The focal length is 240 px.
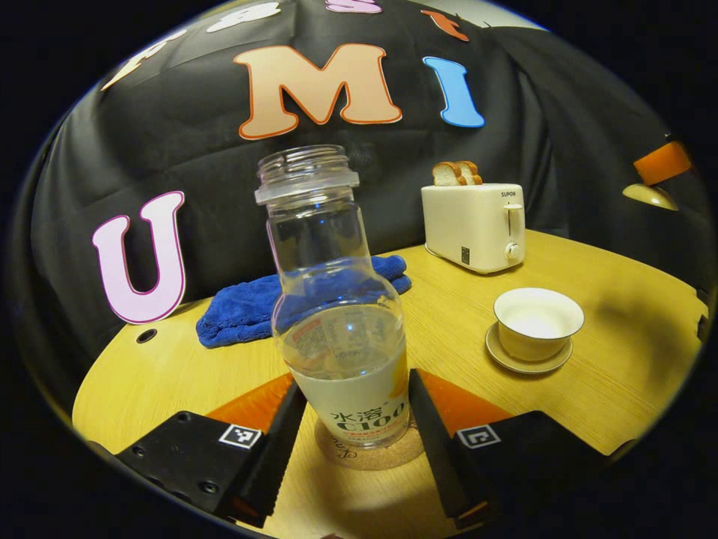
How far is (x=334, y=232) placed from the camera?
8.0cm

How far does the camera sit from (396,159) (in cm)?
47.3

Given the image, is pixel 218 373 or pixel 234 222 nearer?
pixel 218 373

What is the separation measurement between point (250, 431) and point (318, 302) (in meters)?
0.064

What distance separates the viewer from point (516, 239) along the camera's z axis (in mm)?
324

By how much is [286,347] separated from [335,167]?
0.262ft

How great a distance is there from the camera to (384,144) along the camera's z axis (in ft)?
1.487

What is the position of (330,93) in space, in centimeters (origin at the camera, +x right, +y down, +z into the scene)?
(-5.7, -40.3, 35.5)

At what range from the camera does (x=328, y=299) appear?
0.083m

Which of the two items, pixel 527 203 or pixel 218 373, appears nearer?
pixel 218 373

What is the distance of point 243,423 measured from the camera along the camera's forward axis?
71 mm

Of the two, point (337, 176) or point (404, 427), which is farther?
point (404, 427)

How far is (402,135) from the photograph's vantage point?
1.470ft

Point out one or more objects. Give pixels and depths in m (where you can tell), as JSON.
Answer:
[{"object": "round cork coaster", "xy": [371, 454], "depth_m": 0.112}, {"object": "teacup", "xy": [538, 323], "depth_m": 0.166}, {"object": "water bottle", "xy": [339, 314]}]

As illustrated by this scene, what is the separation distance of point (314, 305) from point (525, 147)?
79.7cm

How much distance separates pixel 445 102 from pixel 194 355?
74.9 cm

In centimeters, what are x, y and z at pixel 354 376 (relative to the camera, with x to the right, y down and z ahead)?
(-0.2, 4.8, 8.5)

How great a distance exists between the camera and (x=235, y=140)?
13.78 inches
